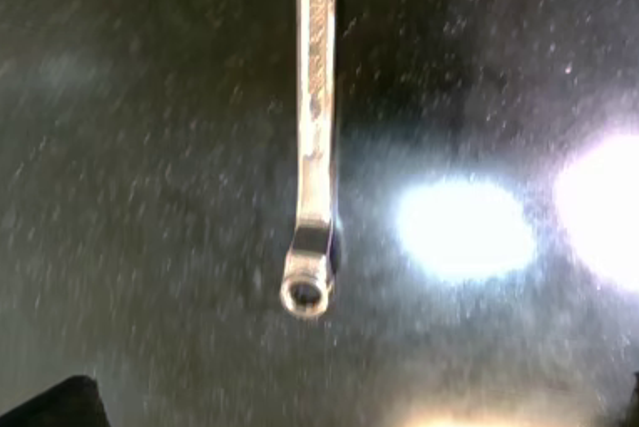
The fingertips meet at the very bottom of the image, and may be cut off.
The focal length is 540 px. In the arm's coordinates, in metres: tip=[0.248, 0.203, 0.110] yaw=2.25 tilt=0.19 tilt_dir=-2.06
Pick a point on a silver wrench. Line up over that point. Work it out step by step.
Silver wrench: at (308, 260)
Spot straight below the gripper: (393, 228)
Error right in the picture ≈ -0.028 m
Error up in the picture ≈ -0.008 m
Picture right, in the arm's axes = (cos(yaw), sin(yaw)) = (cos(2.25), sin(2.25)) = (-0.628, 0.778)
Picture up, in the arm's axes = (-sin(yaw), cos(yaw)) = (-0.778, -0.628)
Move = error right × picture right + error up × picture up = -0.028 × (-0.628, 0.778) + (-0.008) × (-0.778, -0.628) = (0.024, -0.017) m
Goal = tip + move = (0.248, 0.203) + (0.024, -0.017) = (0.272, 0.186) m
Length of the move = √(0.024² + (-0.017)²) = 0.029 m
Already lined up (within 0.02 m)? 0.029 ≥ 0.02, so no
